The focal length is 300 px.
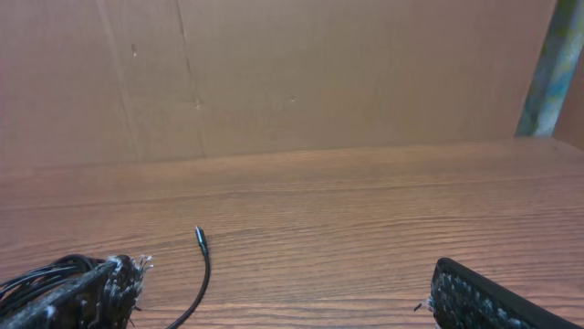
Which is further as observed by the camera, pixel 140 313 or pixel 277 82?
pixel 277 82

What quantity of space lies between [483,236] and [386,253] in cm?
12.8

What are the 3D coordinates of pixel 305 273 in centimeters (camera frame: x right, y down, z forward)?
(1.8, 12.4, 33.1)

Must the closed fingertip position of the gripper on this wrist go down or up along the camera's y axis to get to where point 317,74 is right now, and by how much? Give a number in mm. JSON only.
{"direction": "up", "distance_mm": 207}

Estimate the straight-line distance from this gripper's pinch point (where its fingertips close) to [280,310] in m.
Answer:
0.23

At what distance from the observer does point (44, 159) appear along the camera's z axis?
64.2 centimetres

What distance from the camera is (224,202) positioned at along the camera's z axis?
474 millimetres

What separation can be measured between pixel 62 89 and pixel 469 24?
789mm

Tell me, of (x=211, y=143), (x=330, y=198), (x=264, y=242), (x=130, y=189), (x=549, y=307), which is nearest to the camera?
(x=549, y=307)

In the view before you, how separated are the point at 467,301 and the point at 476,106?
0.65 m

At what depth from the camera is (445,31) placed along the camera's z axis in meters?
0.54

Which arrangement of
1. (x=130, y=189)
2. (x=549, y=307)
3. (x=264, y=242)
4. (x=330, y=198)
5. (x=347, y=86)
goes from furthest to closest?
(x=347, y=86)
(x=130, y=189)
(x=330, y=198)
(x=264, y=242)
(x=549, y=307)

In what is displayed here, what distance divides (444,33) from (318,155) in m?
0.33

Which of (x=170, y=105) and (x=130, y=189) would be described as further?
(x=170, y=105)

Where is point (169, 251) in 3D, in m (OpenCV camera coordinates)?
(-0.155, 0.114, 0.379)

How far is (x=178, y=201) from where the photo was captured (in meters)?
0.49

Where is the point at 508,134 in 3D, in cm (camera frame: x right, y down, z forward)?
(47.2, -6.1, 63.0)

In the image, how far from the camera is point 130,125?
2.014 ft

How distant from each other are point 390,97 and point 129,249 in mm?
524

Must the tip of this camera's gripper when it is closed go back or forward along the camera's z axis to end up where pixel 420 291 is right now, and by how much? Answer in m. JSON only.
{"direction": "forward", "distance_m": 0.205}

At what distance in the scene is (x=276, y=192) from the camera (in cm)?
49.3

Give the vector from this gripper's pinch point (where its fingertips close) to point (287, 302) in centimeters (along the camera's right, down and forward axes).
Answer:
(-0.1, 10.6, 20.3)

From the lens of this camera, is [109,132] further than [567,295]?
Yes

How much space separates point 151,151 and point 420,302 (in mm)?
574

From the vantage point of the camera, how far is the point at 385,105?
0.60 m

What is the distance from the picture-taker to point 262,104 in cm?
59.8

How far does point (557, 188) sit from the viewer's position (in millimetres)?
447
